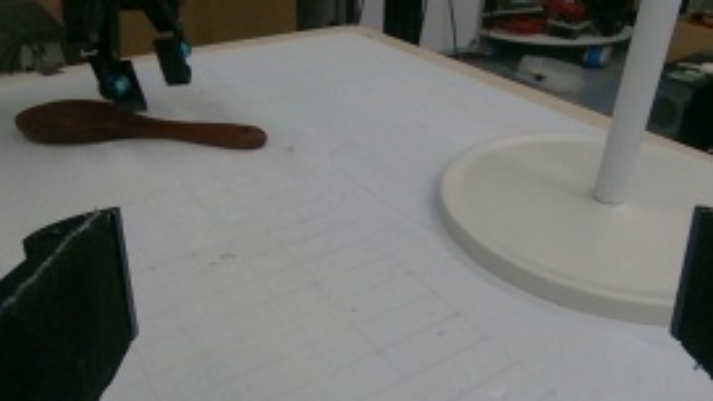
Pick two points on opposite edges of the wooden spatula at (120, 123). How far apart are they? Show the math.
Physical span ≈ 20.1 cm
Opposite edges: (16, 120), (255, 127)
Span in pixels = sqrt((255 - 16)^2 + (127 - 120)^2) = 239 px
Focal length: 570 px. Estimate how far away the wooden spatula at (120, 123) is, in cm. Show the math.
Distance from the camera = focal length * physical span / span in pixels = 570 * 20.1 / 239 = 47.9 cm
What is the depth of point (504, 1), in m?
3.397
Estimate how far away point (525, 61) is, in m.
3.063
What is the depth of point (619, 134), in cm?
32.8
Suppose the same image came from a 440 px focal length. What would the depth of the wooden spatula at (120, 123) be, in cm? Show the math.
Distance from the camera = focal length * physical span / span in pixels = 440 * 20.1 / 239 = 37.0 cm
